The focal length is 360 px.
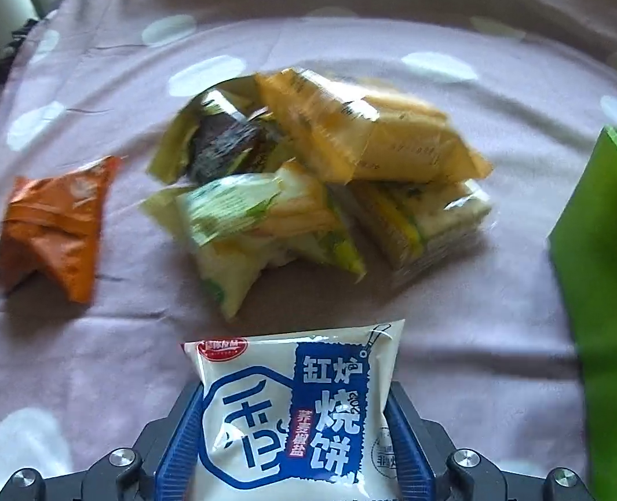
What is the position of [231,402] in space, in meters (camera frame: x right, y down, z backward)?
(-0.024, 0.047, -0.102)

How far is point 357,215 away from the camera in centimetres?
16.5

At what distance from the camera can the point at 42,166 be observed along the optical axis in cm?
23.5

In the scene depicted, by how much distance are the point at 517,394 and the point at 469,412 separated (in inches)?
0.87

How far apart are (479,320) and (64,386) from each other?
0.612 ft

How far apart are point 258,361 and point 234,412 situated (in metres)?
0.02

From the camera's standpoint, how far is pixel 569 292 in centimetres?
12.8

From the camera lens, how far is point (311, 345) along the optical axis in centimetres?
11.1

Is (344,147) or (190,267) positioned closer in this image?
(344,147)

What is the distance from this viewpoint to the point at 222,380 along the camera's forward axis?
10.6cm

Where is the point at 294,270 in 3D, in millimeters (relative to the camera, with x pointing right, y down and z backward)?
(-6, 8, -154)

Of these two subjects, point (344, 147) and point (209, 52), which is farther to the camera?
point (209, 52)

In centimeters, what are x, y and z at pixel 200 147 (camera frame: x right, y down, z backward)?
(-4.8, -4.7, -15.2)

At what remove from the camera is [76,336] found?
144 mm

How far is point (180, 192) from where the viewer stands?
0.16 m

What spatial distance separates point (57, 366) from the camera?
0.441ft

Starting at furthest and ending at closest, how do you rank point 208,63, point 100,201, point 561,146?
point 208,63, point 561,146, point 100,201

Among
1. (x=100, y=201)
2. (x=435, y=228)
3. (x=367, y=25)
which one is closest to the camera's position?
(x=435, y=228)

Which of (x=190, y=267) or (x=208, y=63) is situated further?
(x=208, y=63)

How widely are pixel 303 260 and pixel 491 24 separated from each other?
0.41 m

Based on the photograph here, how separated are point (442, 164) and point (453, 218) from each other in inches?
0.95

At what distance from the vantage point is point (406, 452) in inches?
3.17

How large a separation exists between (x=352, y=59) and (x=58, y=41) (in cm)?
40.2
